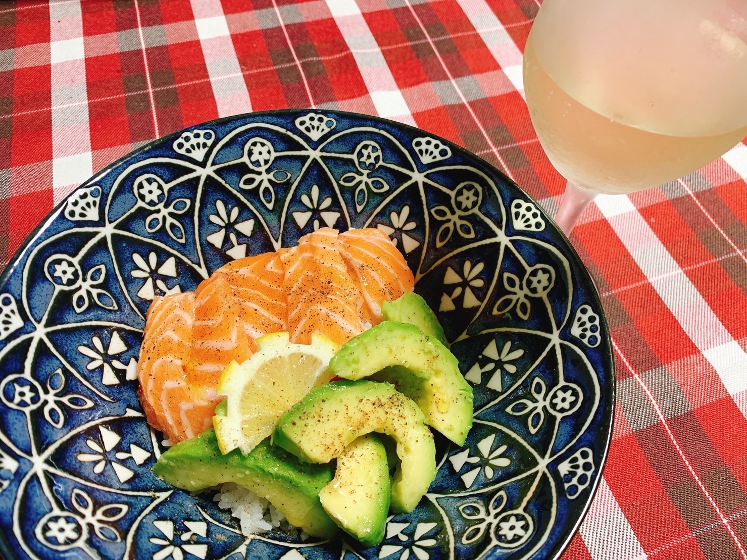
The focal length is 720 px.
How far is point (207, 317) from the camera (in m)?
0.28
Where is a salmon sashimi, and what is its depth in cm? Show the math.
Position in the image: (256, 310)
Edge pixels: (140, 385), (393, 246)
Span in the image = √((393 - 140)² + (385 - 246)²) = 289 px
True span ≈ 11.5 cm
Distance = focal length × true span / span in the image = 720 × 11.5 / 289 = 28.7 cm
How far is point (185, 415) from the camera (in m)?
0.26
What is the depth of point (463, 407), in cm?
26.7
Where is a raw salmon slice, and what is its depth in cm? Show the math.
Position in the image: (170, 369)
Edge pixels: (166, 296), (175, 441)
Span in the image = √((175 - 166)² + (441 - 296)²) = 145 px
True span ≈ 5.5 cm
Distance = focal length × true span / span in the image = 720 × 5.5 / 145 = 27.3 cm
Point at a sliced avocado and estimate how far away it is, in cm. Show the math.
Position in the image: (253, 475)
Edge pixels: (163, 453), (334, 522)
Span in the image = √((334 - 163)² + (522 - 453)²) = 184 px
True span ≈ 6.4 cm
Distance = focal length × true span / span in the image = 720 × 6.4 / 184 = 25.0 cm
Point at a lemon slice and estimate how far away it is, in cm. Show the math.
Position in the image: (268, 388)
Edge pixels: (217, 438), (320, 335)
Span in the image = √((320 - 217)² + (438 - 335)²) = 146 px
True span ≈ 5.2 cm
Distance = focal length × true span / span in the image = 720 × 5.2 / 146 = 25.6 cm
